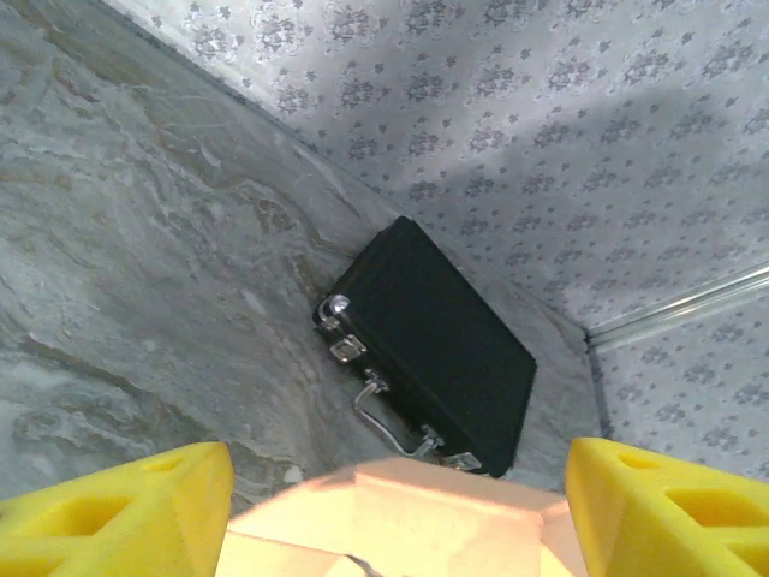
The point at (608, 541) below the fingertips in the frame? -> Yes.
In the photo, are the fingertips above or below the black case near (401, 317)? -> In the photo, the fingertips are below the black case near (401, 317).
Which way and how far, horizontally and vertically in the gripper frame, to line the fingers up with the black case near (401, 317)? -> The gripper should go 0.7 cm right and 19.0 cm down.
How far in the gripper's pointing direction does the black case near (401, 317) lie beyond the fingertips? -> Something like 40.3 cm.
